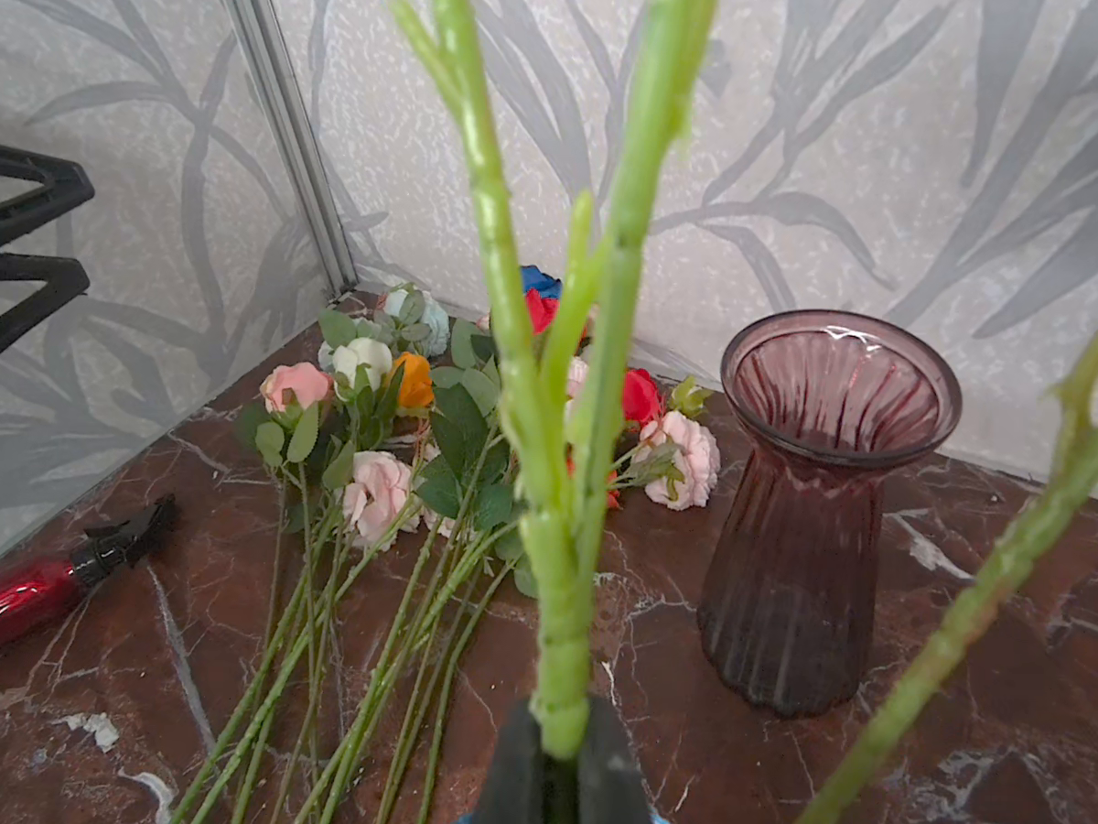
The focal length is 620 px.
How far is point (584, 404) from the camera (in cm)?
8.6
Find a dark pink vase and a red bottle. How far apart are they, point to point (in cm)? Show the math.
Dark pink vase: at (840, 391), depth ≈ 31.1 cm
Red bottle: at (28, 592), depth ≈ 46.0 cm
Difference in the image plane ≈ 55.3 cm
Depth difference = 46.0 - 31.1 = 14.9 cm
Total distance = √(difference in the image plane² + depth difference²) = √(55.3² + 14.9²) = 57.3 cm
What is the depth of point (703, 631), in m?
0.392
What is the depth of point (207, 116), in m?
0.679
